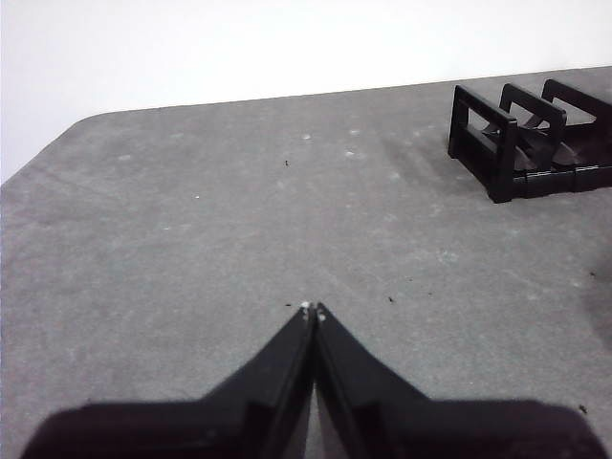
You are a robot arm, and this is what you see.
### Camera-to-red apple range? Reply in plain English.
I don't see the red apple anywhere in the frame.

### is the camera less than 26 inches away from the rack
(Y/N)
Y

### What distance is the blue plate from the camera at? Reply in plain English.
No blue plate in view, so I can't say.

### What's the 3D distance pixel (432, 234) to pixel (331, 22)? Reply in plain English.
Roughly 18.5 inches.

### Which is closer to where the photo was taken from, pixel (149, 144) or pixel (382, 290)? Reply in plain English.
Pixel (382, 290) is closer to the camera.

